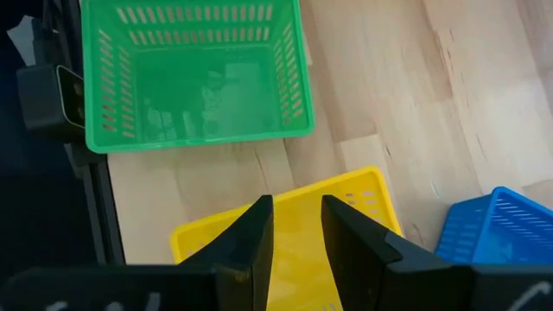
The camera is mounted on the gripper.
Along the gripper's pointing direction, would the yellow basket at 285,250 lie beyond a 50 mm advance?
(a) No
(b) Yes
(b)
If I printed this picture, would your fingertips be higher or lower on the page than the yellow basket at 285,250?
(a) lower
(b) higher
(b)
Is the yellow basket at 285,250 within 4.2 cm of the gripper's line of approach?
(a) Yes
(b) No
(b)
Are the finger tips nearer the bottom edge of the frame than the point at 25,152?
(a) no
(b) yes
(b)
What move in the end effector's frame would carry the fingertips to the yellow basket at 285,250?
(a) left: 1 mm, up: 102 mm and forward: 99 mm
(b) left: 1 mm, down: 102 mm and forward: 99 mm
(b)
